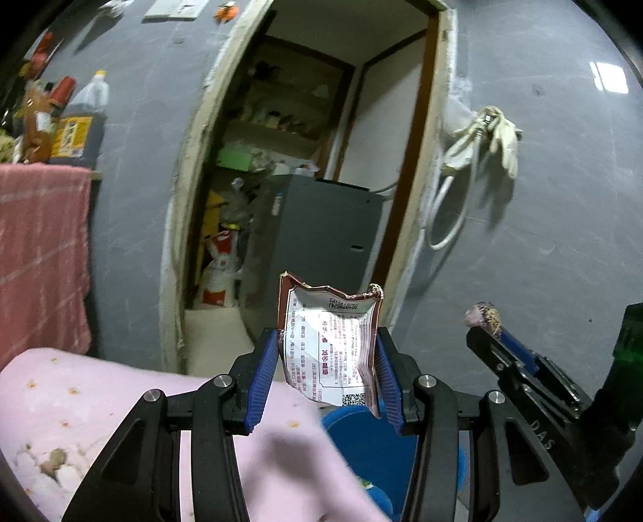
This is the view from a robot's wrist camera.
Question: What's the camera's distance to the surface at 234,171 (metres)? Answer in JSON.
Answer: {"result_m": 1.47}

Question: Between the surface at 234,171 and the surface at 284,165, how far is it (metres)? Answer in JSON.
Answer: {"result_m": 0.43}

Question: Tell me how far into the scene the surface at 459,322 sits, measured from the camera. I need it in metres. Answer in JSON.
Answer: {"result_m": 0.71}

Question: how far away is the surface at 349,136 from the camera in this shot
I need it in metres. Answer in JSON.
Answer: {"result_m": 1.65}

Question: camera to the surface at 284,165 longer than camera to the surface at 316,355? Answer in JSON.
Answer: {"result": true}

